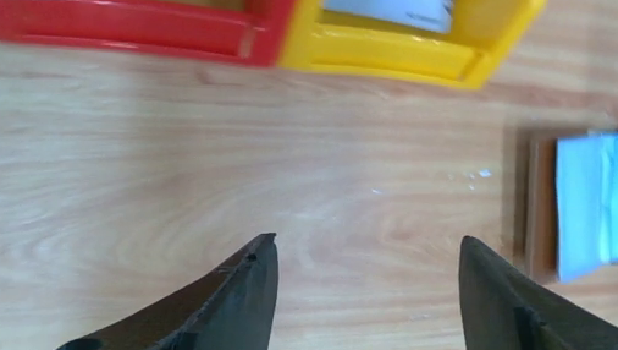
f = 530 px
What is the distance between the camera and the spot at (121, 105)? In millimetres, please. approximately 268 mm
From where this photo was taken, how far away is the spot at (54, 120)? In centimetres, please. approximately 26 cm
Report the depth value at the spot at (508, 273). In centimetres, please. approximately 11 cm
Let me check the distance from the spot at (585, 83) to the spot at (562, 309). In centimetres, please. approximately 32 cm
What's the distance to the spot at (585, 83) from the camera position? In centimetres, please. approximately 36 cm
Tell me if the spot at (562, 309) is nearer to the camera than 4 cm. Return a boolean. false
